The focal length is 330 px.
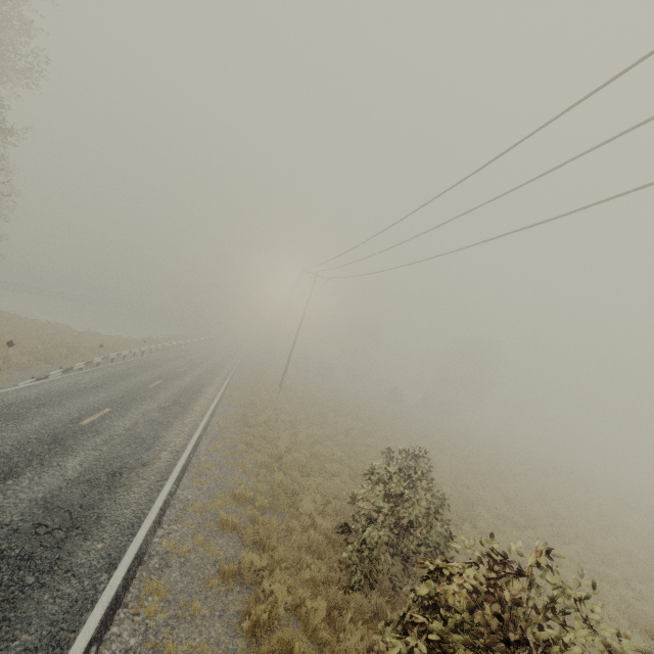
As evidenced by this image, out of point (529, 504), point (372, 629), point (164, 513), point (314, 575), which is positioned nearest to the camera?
point (372, 629)

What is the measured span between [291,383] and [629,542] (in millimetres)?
28610

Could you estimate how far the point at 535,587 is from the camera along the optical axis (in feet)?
14.5

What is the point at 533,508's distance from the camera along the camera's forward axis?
17.7 meters

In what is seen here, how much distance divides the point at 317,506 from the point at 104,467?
6.39 m

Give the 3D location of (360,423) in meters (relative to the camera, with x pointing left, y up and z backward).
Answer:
(-2.70, -7.86, -26.61)

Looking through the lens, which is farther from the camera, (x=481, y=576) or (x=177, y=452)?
(x=177, y=452)

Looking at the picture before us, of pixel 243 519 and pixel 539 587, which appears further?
pixel 243 519

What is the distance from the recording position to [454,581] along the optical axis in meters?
4.29

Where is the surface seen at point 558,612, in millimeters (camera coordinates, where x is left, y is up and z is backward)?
(-3141, -3876, -4438)

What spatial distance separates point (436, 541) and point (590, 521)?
56.9 ft

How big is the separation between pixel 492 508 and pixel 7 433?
1932 centimetres

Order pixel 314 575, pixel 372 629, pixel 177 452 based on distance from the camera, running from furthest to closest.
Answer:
1. pixel 177 452
2. pixel 314 575
3. pixel 372 629

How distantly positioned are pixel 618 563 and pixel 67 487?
19733 mm

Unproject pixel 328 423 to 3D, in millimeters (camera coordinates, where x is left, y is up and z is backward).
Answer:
(-108, -6820, -23094)

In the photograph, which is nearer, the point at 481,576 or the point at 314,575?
the point at 481,576

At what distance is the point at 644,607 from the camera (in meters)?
10.2

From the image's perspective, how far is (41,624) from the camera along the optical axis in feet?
15.5

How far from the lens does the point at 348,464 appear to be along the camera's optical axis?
53.2 feet

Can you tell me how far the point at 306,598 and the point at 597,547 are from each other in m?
15.1

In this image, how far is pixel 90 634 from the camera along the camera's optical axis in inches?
191

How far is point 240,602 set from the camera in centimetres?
637
